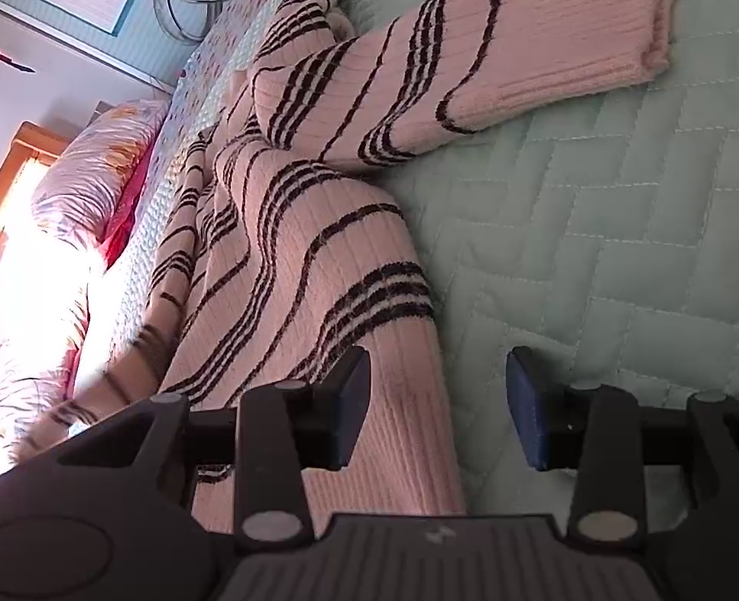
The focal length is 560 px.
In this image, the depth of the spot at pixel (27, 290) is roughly 123.8 cm.
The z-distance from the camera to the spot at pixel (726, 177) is 11.0 cm.
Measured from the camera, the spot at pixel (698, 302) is 11.1 cm away.
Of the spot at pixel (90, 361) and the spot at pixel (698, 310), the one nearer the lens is the spot at pixel (698, 310).
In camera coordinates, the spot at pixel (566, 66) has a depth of 15.9 cm.
